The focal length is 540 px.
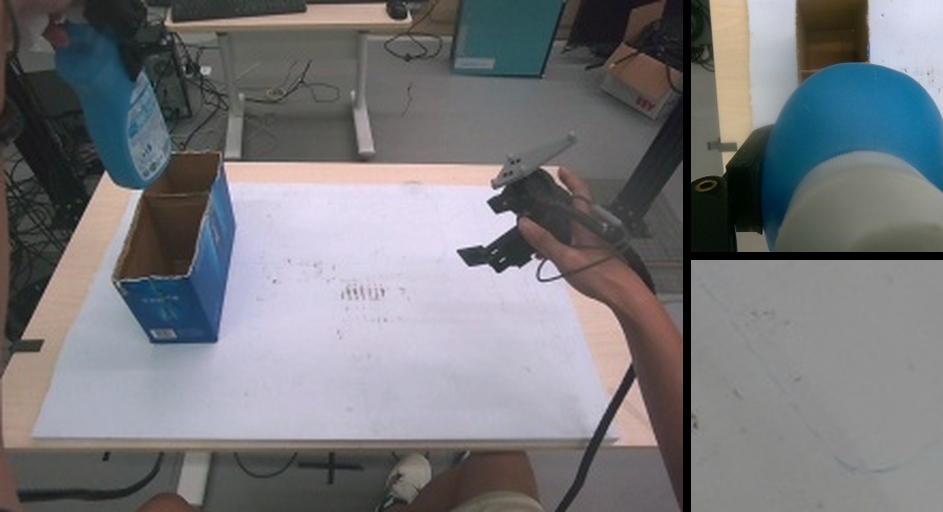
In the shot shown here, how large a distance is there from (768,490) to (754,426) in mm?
38

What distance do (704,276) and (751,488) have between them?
143mm

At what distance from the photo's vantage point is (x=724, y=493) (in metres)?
0.288

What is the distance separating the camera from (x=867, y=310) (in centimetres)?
36.8

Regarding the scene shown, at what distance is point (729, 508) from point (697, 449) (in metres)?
0.037

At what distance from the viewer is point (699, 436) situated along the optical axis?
0.297 meters

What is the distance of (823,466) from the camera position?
31.2 centimetres

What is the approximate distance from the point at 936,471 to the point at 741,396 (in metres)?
0.122

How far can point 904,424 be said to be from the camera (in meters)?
0.338

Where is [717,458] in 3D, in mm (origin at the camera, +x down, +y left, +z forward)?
(41, 56, 295)

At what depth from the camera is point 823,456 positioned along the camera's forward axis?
314 mm

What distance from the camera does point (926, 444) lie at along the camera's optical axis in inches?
13.27

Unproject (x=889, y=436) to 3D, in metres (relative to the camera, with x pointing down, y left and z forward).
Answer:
(0.030, -0.041, 0.332)

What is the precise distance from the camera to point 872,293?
14.78 inches

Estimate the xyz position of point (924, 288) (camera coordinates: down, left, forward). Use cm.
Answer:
(-6.6, -7.1, 38.9)

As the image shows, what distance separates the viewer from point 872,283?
14.91 inches
